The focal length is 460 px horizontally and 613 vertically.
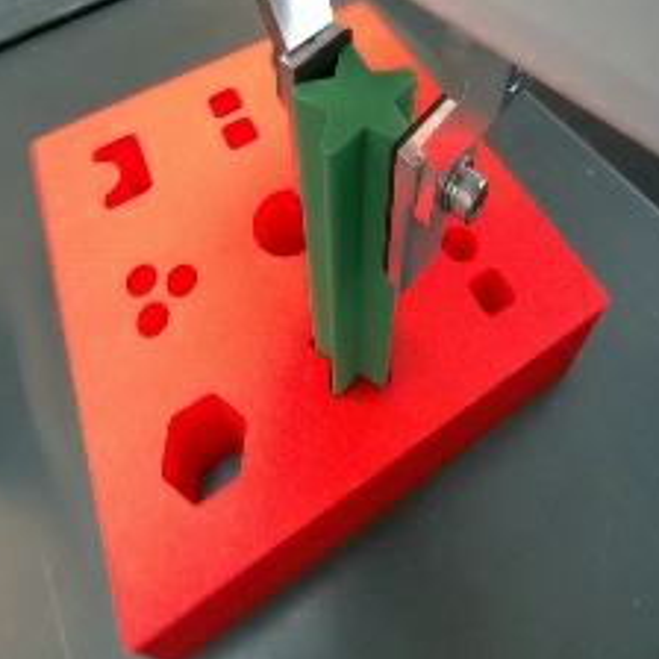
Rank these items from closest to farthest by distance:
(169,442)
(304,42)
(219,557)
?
(304,42) → (219,557) → (169,442)

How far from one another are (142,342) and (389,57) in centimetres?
20.5

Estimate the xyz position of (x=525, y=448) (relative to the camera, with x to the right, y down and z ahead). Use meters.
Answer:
(0.100, 0.046, 0.234)

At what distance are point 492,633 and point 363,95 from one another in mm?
177

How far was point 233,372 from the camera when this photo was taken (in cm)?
20.0

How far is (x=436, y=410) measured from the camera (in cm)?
19.0

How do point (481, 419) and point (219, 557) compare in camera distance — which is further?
point (481, 419)

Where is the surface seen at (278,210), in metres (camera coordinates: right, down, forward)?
(-0.027, -0.048, 0.246)

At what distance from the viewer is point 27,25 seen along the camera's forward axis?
40.1cm

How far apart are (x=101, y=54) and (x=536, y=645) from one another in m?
0.44

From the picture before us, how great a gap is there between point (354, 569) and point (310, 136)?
5.95 inches

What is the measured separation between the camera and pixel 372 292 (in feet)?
0.51

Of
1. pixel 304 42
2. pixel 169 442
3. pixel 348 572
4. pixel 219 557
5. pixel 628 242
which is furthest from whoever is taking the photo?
pixel 628 242

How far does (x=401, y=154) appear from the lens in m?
0.11

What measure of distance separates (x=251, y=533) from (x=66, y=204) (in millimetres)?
168

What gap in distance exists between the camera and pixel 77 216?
0.24 m

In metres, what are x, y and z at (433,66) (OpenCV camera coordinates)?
(0.085, -0.161, 0.366)

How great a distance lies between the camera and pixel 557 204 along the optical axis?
0.30m

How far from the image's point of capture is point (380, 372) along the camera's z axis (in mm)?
185

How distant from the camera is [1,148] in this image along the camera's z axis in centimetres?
34.4

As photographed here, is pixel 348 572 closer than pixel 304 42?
No

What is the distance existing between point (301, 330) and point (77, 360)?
0.10 m

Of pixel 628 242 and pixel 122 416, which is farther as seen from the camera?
pixel 628 242
